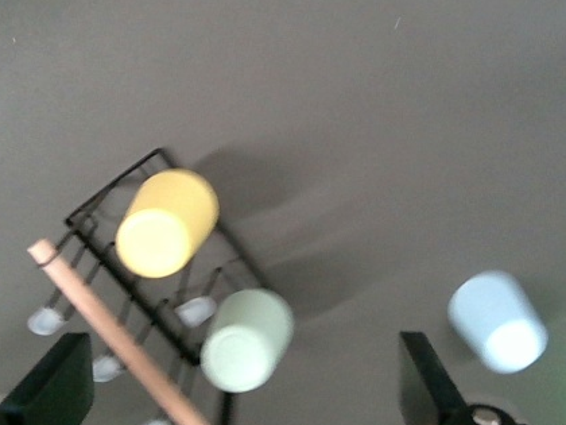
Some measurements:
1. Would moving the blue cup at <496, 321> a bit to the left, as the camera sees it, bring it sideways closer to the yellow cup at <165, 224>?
Yes.
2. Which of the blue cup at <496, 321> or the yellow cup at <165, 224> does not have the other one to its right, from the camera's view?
The blue cup.
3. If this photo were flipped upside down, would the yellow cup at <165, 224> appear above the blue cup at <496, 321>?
No.
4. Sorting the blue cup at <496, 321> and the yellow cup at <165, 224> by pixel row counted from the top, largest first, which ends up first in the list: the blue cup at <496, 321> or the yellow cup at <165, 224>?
The blue cup.
